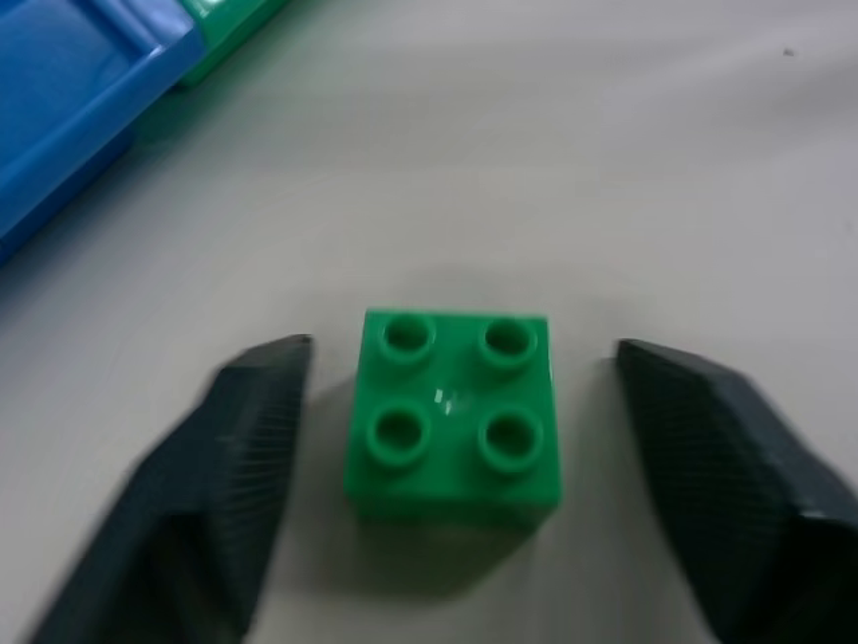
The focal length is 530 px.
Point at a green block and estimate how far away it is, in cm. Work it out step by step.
Position in the image: (453, 415)
Edges: (450, 523), (459, 314)
Apparent size = sqrt((459 - 450)^2 + (523 - 314)^2) = 209 px
Real size: about 3.6 cm
Distance = focal length * real size / apparent size = 530 * 3.6 / 209 = 9.1 cm
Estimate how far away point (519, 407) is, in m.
0.081
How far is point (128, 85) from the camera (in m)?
0.113
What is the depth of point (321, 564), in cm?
8.9
